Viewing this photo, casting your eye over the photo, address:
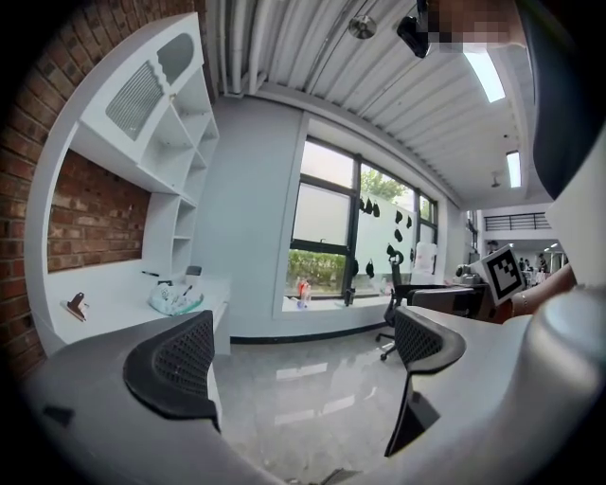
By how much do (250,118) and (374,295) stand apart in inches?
115.53

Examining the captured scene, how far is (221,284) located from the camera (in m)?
0.792

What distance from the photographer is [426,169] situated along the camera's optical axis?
6.905 ft

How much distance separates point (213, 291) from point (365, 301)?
1.882 m

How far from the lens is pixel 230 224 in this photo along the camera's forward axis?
1.164 m

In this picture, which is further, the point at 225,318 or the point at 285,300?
the point at 285,300

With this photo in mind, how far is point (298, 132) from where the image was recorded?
1.402 m

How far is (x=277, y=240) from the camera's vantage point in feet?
4.356

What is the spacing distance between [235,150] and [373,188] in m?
2.025

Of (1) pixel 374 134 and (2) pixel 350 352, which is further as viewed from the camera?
(1) pixel 374 134

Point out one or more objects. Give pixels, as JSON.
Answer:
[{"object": "floor", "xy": [312, 407]}, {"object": "window", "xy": [327, 222]}]

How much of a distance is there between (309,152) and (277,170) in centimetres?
71.1

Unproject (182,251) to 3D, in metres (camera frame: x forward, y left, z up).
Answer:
(0.883, 0.948, -0.081)

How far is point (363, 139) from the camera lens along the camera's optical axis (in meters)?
1.690

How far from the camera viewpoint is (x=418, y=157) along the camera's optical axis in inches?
79.73

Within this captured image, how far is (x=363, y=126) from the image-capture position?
5.139 feet

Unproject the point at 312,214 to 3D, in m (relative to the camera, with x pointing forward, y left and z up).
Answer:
(1.754, -0.068, 0.327)

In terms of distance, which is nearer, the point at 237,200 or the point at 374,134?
the point at 237,200
